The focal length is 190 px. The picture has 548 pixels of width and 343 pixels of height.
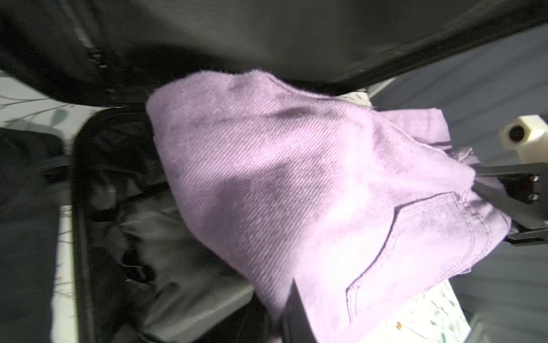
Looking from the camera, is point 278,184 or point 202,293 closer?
point 278,184

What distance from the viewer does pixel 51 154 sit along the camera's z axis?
247 mm

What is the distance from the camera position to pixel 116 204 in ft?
0.633

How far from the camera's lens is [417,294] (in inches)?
6.81

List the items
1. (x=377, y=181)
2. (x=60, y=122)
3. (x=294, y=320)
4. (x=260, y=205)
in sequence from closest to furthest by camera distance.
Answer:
1. (x=294, y=320)
2. (x=260, y=205)
3. (x=377, y=181)
4. (x=60, y=122)

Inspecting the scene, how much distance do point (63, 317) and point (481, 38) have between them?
1.683 ft

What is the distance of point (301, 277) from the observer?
0.328 feet

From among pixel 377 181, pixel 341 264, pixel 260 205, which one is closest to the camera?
pixel 260 205

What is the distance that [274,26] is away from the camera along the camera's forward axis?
129mm

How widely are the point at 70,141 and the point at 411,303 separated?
0.728 meters

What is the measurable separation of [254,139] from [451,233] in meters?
0.207

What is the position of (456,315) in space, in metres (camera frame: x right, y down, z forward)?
(0.492, 0.362, 0.515)

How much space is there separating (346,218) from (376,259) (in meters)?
0.047

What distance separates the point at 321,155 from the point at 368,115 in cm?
6.3

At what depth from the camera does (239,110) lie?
0.106m

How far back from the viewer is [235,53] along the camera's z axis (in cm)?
14.6

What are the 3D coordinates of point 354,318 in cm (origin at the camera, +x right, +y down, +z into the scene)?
(5.8, 9.9, 13.8)

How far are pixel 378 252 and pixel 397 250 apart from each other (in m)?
0.019

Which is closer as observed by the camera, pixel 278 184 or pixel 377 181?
pixel 278 184

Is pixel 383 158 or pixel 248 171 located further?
pixel 383 158

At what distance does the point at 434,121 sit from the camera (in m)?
0.227

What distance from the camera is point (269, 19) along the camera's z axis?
0.124 metres

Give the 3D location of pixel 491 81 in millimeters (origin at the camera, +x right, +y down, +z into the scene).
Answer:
(524, -203, 463)
